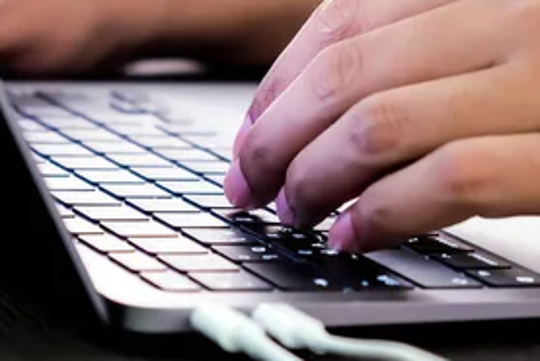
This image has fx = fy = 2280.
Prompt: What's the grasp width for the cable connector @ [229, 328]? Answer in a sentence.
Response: It's about 0.009 metres across.

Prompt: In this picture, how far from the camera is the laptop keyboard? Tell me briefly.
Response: Approximately 0.622 metres.

